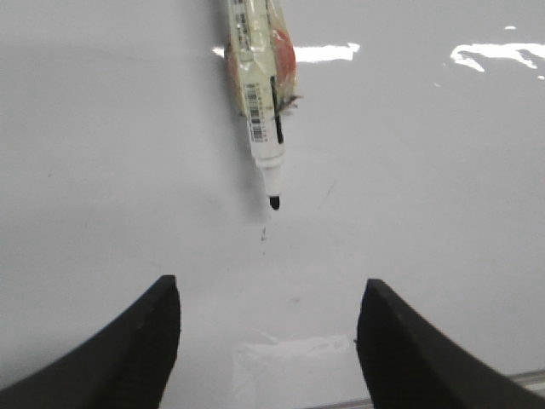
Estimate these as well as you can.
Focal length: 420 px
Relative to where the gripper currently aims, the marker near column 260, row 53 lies 4 mm left and 63 mm up.
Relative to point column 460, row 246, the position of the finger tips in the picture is lower.
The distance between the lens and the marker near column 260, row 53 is 168 mm.
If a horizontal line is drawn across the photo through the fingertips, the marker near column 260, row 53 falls above it.
